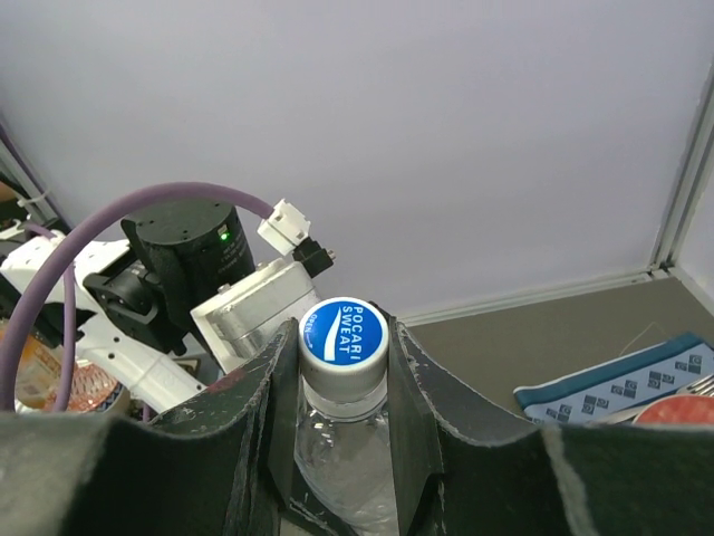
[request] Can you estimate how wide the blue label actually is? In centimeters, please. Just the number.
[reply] 2.3
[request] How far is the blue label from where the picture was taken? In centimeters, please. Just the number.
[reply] 13.1
